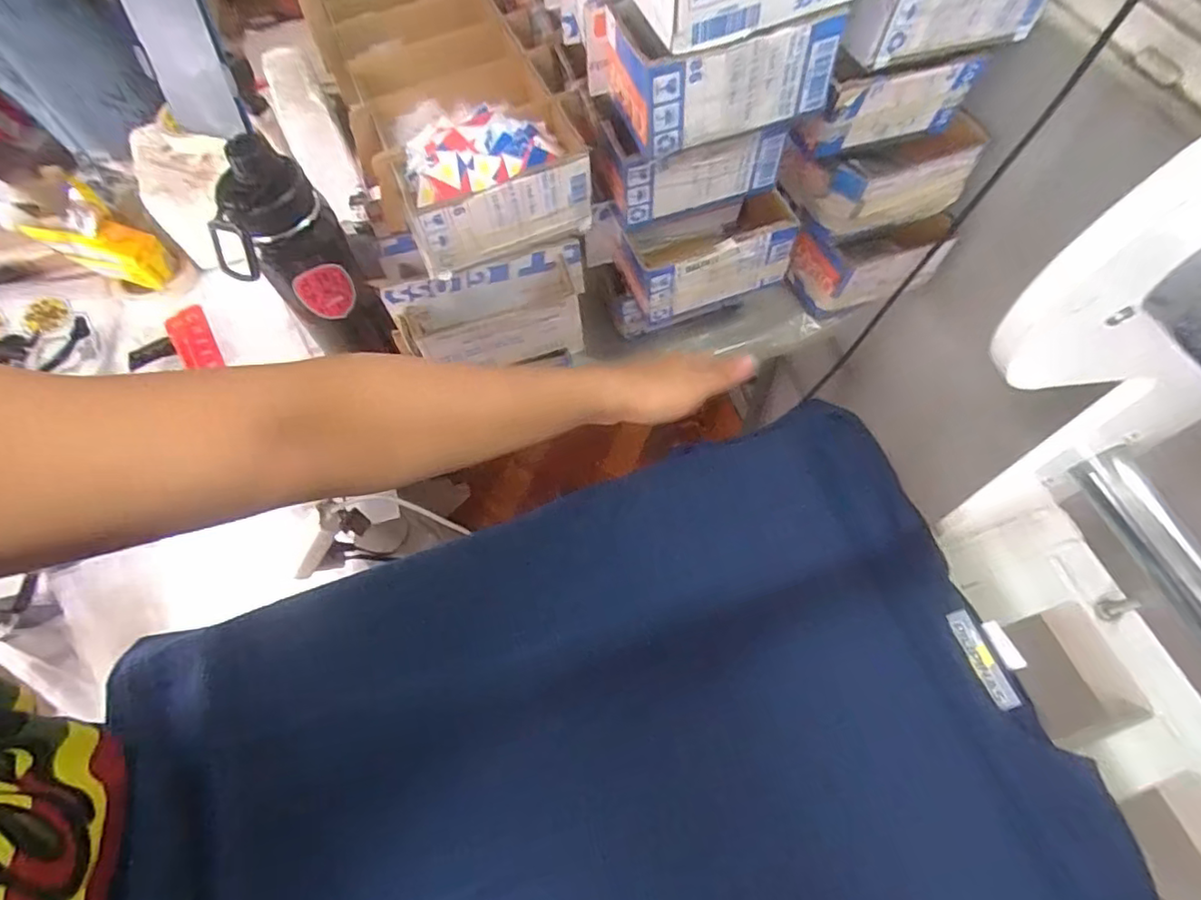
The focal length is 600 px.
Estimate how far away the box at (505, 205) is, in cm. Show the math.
Endpoints: (406, 222), (589, 163)
True size ≈ 16.5 cm
Size in pixels = √((589 − 406)² + (222 − 163)²) = 192 px
Depth = focal length × true size / size in pixels = 600 × 16.5 / 192 = 51.6 cm
